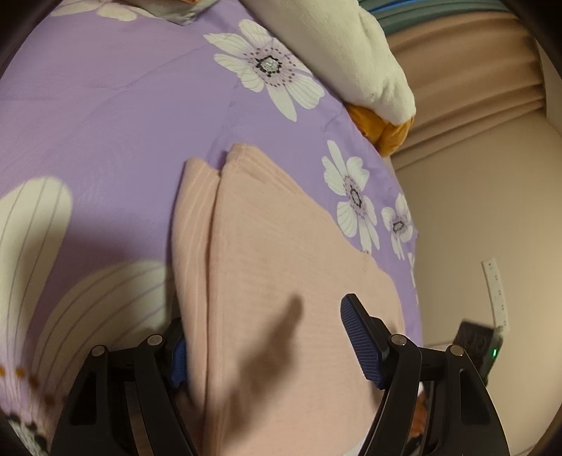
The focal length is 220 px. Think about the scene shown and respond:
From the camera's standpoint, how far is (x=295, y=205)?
0.619ft

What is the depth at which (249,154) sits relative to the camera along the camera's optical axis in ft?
0.518

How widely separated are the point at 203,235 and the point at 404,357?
0.355ft

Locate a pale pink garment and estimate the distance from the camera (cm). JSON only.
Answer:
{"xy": [281, 253], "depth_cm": 15.1}

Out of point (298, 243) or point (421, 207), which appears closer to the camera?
point (298, 243)

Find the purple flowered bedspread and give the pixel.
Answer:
(105, 116)

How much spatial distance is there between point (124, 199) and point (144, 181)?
0.017 meters

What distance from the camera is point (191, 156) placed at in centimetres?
13.3

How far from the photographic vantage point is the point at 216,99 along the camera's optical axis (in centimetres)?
17.5

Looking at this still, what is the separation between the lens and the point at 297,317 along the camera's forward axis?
14.0 cm

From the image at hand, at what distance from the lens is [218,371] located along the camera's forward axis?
8.1 centimetres

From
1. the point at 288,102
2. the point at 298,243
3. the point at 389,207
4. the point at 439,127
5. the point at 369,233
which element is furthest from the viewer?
the point at 439,127

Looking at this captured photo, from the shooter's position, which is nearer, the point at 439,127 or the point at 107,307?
the point at 107,307

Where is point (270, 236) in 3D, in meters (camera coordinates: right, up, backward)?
(-0.007, 0.003, -0.149)

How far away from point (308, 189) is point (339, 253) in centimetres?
8.6

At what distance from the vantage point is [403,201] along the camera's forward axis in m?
0.584

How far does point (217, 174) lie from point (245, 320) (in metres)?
0.093

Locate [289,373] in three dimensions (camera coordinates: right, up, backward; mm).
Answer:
(6, -82, -116)

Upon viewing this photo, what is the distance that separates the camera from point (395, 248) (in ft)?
1.894
